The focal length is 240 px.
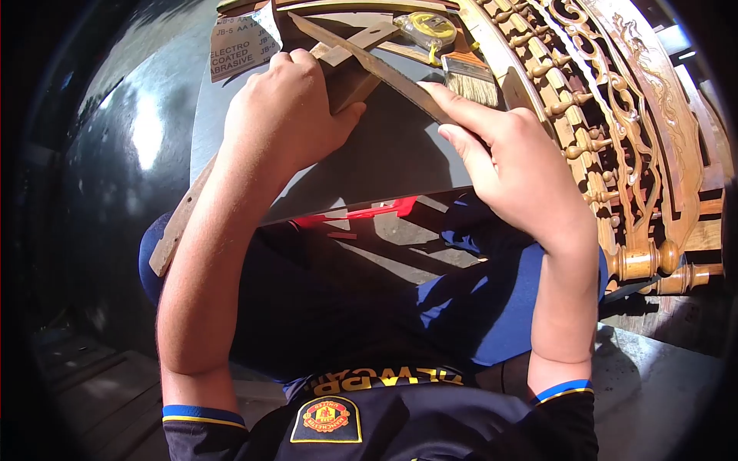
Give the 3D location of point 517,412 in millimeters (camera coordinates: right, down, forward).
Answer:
(151, 195, 172)

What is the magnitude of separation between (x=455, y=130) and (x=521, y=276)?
0.831 feet

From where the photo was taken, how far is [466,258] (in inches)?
27.69

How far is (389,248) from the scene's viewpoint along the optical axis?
2.282 ft

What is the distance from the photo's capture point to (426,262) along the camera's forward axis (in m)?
0.699

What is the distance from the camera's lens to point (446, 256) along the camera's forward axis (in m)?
0.705

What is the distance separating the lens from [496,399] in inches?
7.43

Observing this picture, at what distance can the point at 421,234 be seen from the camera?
0.706m

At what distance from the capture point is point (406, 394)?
209mm

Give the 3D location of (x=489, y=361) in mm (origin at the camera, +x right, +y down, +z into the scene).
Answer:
(193, 222, 341)

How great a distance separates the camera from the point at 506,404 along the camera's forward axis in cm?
18.1

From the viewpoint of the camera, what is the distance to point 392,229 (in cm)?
69.5

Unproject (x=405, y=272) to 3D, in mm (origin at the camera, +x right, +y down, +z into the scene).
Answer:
(76, 111, 697)
